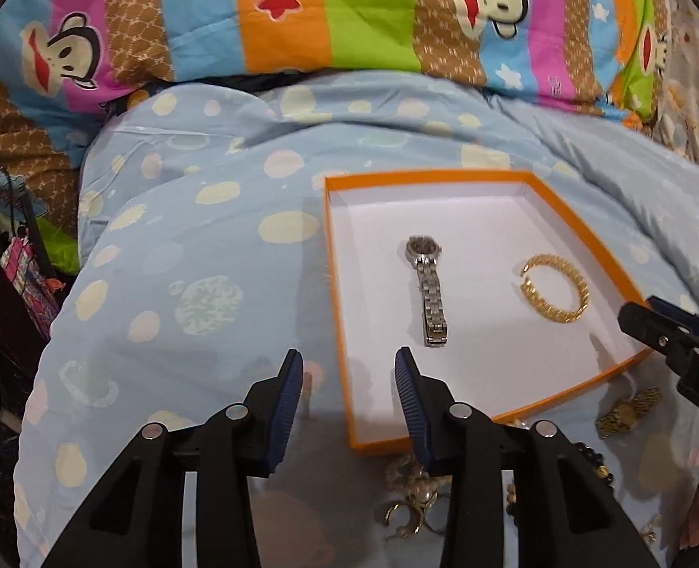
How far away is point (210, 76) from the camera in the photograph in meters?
0.35

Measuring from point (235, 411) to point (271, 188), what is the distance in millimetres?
247

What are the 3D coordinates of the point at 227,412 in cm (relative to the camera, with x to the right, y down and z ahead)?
(-3.6, 3.8, 7.5)

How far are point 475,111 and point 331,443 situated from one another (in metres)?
0.46

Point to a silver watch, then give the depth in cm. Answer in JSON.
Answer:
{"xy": [428, 290], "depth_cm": 17.6}

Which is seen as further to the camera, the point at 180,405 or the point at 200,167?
the point at 200,167

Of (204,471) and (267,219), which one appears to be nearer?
(204,471)

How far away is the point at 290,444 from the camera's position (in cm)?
12.4

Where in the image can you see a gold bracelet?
(556, 289)

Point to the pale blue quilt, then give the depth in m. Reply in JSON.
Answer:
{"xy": [195, 265], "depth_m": 0.211}

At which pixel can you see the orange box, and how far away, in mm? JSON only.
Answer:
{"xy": [570, 217], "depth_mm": 196}

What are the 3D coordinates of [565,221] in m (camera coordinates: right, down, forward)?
(0.189, -0.054, 0.203)

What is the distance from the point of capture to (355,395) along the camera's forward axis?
0.14 m

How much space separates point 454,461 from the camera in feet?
0.21

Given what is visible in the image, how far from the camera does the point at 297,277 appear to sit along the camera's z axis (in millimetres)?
197

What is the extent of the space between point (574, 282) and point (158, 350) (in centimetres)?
30.0

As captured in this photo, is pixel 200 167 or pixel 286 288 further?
pixel 200 167

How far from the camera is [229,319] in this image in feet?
0.58

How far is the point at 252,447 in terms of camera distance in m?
0.07

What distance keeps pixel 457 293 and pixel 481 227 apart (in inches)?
3.15

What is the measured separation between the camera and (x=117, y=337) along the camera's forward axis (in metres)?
0.17
